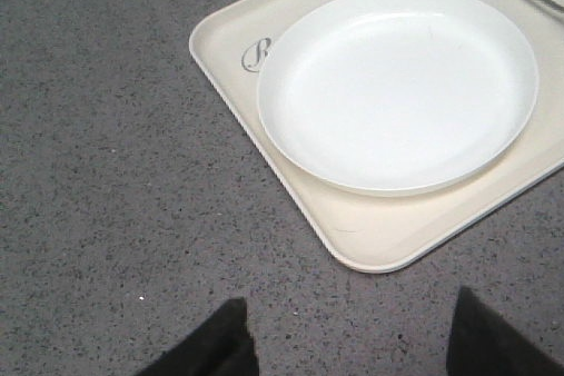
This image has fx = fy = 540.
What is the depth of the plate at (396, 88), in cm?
35.2
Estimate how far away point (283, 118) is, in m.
0.371
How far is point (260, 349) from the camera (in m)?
0.291
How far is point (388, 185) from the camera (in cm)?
33.4
